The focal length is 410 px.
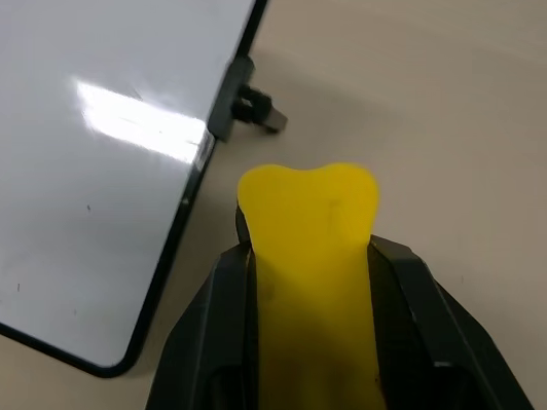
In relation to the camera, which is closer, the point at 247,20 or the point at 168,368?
the point at 168,368

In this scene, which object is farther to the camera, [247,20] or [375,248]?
[247,20]

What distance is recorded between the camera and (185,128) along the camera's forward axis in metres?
0.160

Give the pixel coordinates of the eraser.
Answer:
(307, 240)

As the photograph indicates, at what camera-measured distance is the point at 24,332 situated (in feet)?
0.527

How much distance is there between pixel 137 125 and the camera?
16.2 cm

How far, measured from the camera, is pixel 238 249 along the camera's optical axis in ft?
0.292

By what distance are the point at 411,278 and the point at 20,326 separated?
159mm

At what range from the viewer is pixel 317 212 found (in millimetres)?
93

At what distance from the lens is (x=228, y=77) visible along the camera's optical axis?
15.8 centimetres

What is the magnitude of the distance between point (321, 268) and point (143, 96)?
0.112 m

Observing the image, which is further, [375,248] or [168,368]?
[375,248]

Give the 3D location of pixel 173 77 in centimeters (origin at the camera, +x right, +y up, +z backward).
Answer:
(-4.0, 5.0, -16.1)

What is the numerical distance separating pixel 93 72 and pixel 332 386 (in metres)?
0.150

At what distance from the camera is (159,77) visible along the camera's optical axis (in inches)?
6.37

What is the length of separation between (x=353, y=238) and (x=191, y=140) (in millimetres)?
91

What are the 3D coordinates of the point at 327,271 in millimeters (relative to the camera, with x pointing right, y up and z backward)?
(12, -15, -89)

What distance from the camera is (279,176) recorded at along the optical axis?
0.095 m
